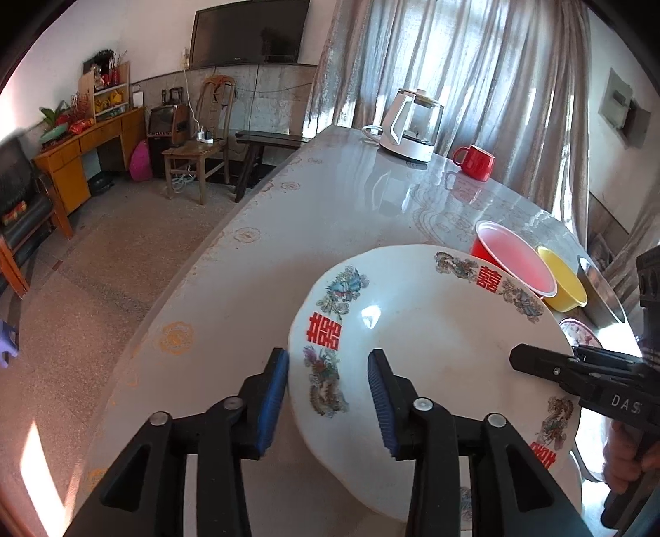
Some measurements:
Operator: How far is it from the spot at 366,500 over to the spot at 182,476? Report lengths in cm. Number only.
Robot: 6.6
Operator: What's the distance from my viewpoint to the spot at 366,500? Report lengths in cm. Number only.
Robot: 7.0
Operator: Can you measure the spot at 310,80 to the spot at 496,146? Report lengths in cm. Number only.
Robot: 141.3
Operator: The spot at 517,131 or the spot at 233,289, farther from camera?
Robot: spot at 517,131
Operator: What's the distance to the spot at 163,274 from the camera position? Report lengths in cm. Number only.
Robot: 117.3
